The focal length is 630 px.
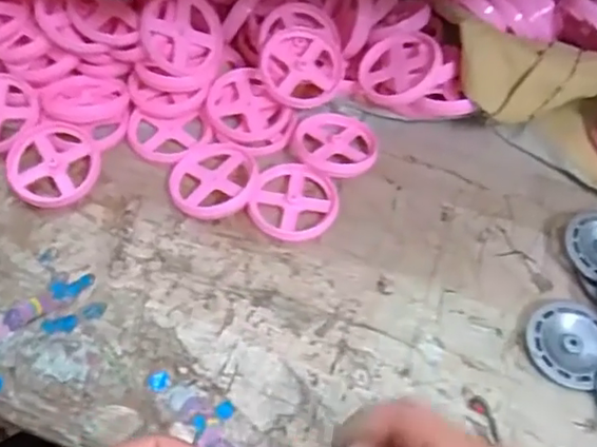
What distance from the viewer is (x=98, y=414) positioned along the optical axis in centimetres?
37.0

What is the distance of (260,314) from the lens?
1.363ft

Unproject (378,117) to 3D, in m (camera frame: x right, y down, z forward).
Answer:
(0.066, -0.088, 0.522)

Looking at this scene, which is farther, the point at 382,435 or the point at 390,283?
the point at 390,283

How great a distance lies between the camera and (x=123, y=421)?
1.207ft

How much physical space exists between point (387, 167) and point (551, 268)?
0.466ft

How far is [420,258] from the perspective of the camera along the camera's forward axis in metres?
0.448

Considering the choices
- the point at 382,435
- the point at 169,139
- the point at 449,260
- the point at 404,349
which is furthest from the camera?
the point at 169,139

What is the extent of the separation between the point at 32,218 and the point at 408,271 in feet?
0.895

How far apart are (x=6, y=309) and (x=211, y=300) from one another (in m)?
0.131

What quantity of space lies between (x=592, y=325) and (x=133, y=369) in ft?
0.966

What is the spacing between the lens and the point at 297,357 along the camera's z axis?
1.304ft

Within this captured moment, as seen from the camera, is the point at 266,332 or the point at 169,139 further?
the point at 169,139

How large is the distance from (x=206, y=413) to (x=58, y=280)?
14.0cm

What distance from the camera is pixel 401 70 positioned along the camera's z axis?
1.647 ft

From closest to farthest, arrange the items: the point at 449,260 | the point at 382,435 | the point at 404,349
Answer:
the point at 382,435 → the point at 404,349 → the point at 449,260

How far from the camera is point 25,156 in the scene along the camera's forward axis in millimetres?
471

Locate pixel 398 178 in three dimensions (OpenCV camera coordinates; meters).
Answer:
(0.078, -0.035, 0.491)

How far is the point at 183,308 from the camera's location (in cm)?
41.6

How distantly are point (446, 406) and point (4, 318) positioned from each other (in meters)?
0.282

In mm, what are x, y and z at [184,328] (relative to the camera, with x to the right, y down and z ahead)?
(-74, 68, 407)

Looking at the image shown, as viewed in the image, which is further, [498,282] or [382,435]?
[498,282]

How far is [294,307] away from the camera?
1.377ft
